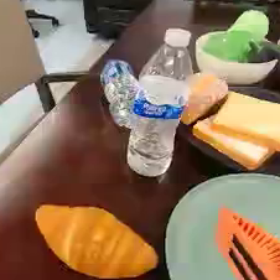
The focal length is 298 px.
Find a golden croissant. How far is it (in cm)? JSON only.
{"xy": [96, 242], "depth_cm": 30.0}
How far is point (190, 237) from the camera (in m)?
0.342
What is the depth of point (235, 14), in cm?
102.5
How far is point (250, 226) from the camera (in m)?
0.156
